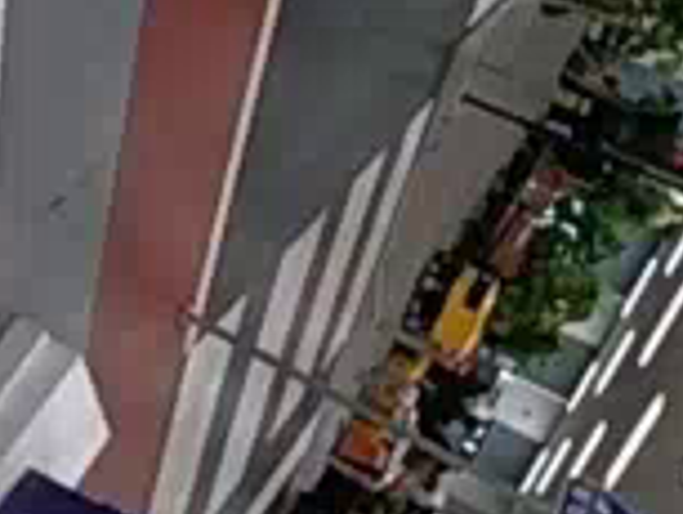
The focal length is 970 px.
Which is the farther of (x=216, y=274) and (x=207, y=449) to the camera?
(x=207, y=449)

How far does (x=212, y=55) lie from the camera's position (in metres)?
2.973

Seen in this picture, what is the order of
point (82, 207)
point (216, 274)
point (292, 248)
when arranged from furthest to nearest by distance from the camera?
point (292, 248) > point (216, 274) > point (82, 207)

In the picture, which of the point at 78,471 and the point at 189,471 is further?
the point at 189,471

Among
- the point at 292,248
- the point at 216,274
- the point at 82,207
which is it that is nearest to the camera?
the point at 82,207

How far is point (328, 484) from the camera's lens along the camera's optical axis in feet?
31.922

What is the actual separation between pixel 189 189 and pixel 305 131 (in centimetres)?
111.3

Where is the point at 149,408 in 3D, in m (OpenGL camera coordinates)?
(-0.807, -0.634, -3.998)

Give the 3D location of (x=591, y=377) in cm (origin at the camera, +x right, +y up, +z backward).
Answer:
(289.7, -142.0, -1229.1)

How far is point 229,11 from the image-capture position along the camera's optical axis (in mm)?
2968

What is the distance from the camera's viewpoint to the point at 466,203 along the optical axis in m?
10.450

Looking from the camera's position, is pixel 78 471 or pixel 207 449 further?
pixel 207 449

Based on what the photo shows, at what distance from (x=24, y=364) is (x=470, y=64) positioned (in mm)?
5265

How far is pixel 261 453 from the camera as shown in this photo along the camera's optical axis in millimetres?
6790

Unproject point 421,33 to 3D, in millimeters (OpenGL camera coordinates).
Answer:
(433, 1264, -5552)

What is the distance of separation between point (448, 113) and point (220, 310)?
11.189ft

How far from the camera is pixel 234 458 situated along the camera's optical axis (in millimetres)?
6017

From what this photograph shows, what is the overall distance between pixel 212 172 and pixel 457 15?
3350 mm

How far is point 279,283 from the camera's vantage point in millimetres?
5071

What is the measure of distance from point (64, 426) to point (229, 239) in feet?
5.081

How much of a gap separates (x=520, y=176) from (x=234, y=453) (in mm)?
6910

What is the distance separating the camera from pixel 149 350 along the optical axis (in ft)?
12.037

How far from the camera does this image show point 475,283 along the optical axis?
9.860 meters
